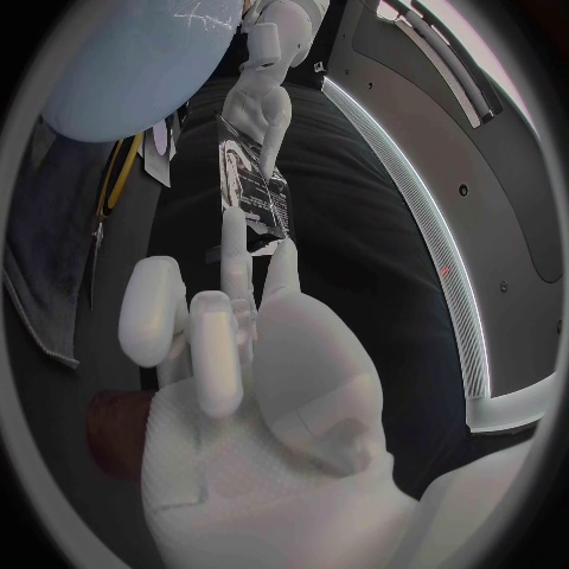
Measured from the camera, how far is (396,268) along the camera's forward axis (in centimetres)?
84.2

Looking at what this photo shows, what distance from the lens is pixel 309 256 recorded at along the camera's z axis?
71.8cm

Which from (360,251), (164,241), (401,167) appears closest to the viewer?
(164,241)

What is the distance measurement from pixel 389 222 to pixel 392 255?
0.24 m

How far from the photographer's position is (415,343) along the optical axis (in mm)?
714

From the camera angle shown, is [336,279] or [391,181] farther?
[391,181]

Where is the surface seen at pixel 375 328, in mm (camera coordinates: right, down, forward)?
(463, 175, 688)

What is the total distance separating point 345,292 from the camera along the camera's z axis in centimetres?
70.6

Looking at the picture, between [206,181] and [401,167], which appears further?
[401,167]

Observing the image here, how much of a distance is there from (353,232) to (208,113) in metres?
1.33

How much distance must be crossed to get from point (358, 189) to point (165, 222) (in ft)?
3.92

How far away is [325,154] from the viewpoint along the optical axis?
3.343 ft

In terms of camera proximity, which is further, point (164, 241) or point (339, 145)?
point (339, 145)

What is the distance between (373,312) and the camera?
712mm

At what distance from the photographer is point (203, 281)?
0.57 m

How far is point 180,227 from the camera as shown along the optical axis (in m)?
0.61

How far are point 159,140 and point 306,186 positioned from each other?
0.76 meters

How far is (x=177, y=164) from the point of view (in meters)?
0.71

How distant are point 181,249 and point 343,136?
1.57 meters

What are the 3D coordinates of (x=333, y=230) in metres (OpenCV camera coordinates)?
(0.282, -0.226, 0.799)

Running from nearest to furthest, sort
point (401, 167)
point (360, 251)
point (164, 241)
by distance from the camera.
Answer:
1. point (164, 241)
2. point (360, 251)
3. point (401, 167)

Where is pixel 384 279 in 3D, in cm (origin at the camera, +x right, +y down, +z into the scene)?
(59.1, -2.2, 79.1)

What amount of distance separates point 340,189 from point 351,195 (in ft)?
0.27
